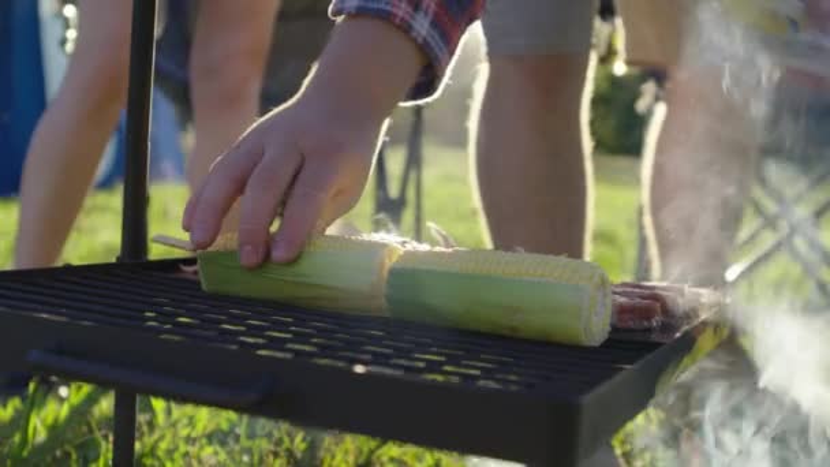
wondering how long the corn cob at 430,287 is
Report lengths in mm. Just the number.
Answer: 190
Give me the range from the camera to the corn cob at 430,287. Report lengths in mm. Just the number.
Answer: 716
